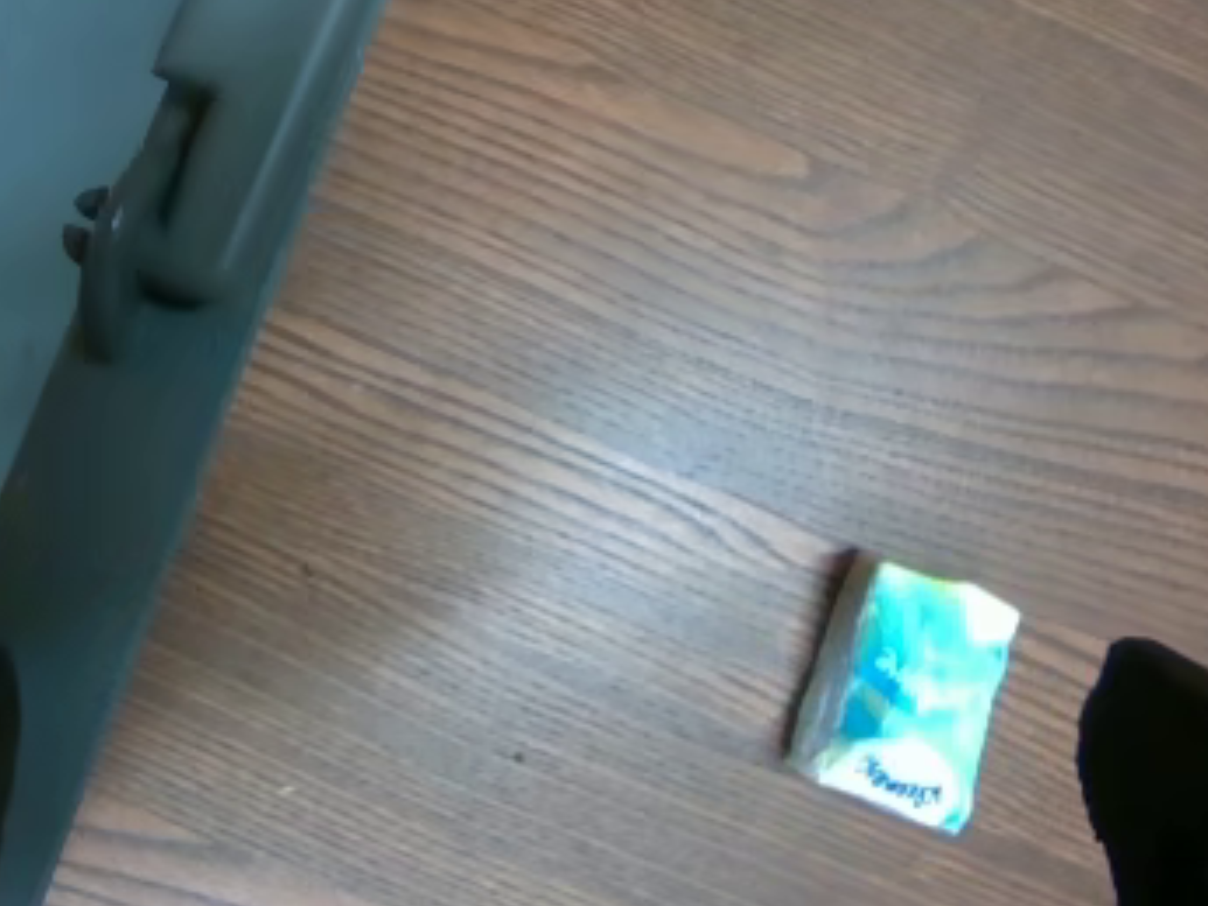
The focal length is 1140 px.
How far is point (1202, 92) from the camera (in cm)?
42.8
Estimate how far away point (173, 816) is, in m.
0.35
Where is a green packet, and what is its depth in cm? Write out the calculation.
Position in the image: (908, 669)
Edges: (873, 803), (937, 581)
Size in pixels = sqrt((937 - 873)^2 + (803 - 581)^2) = 231 px
Real size ≈ 7.1 cm
Depth = focal length * real size / size in pixels = 1140 * 7.1 / 231 = 35.0 cm
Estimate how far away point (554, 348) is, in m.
0.39
